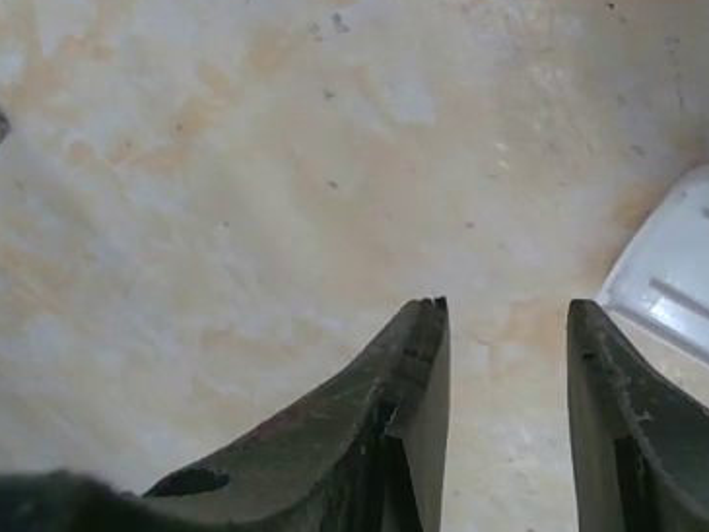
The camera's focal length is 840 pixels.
For this photo, is pixel (338, 327) or pixel (263, 492) closer to the camera?

Pixel (263, 492) is nearer the lens.

How far away from the viewer does pixel (257, 298) sit?

25.7 cm from the camera.

pixel (651, 222) vs pixel (189, 16), which is further away

That would be pixel (189, 16).

I'd like to know how much farther pixel (236, 321) is than pixel (371, 183) from where the camera is.

Roughly 6.9 cm.

Pixel (371, 183) and pixel (651, 222): distance?

Estimated: 6.7 cm.

